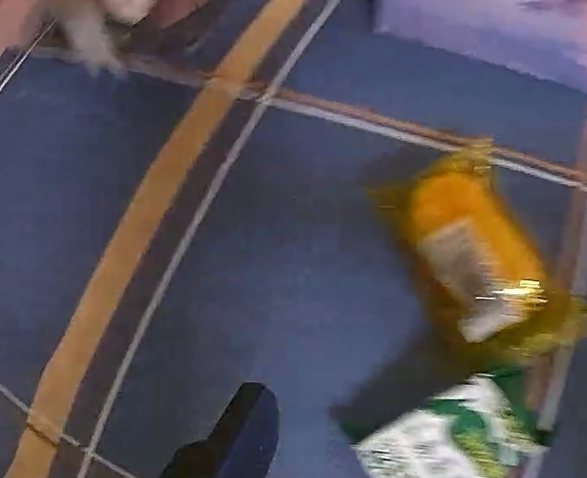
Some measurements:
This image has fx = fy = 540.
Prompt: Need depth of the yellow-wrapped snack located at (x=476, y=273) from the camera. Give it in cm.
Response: It's roughly 20.9 cm from the lens.

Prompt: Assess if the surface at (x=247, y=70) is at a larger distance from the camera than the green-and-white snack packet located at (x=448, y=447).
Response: Yes.

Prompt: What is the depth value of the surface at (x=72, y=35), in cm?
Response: Somewhere near 29.3 cm.

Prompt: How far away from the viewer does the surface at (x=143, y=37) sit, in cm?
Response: 35.7 cm, roughly.

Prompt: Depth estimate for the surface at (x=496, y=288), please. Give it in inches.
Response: Maybe 8.0 in.

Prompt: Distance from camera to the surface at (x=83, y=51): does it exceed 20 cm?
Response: Yes.

